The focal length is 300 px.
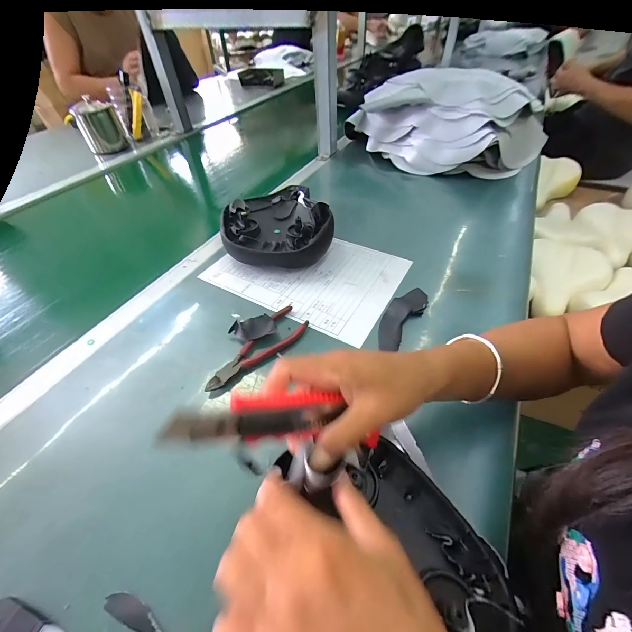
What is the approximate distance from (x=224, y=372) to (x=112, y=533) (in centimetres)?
17.3

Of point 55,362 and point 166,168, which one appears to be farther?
point 166,168

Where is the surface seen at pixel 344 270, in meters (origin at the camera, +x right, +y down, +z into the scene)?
(0.048, -0.076, 0.508)

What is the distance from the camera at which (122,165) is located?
3.331ft

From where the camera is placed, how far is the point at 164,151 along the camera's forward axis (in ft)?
3.667

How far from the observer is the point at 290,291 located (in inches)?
18.65

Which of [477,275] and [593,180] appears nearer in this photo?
[477,275]

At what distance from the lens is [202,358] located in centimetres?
39.8

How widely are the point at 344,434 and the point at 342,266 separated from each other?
0.352 meters

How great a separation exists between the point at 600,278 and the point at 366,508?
2.751 feet

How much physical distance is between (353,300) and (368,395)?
0.866 ft

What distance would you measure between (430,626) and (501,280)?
1.540ft

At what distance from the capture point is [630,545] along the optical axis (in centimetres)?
14.7

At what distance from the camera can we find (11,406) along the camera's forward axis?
35.8 cm

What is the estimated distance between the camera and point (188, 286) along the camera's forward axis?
485mm

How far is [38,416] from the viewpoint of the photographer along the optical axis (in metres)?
0.347

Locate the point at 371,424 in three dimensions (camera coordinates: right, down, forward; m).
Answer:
(0.037, 0.072, 0.203)

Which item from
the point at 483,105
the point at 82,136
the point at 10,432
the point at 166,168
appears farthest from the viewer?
the point at 166,168

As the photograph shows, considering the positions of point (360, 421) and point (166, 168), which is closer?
point (360, 421)

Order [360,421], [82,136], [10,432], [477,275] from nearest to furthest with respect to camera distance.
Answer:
[360,421]
[10,432]
[477,275]
[82,136]

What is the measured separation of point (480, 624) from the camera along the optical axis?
191 millimetres

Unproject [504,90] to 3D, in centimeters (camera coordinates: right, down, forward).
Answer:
(42.8, -51.2, 69.1)

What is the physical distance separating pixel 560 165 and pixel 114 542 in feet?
4.782
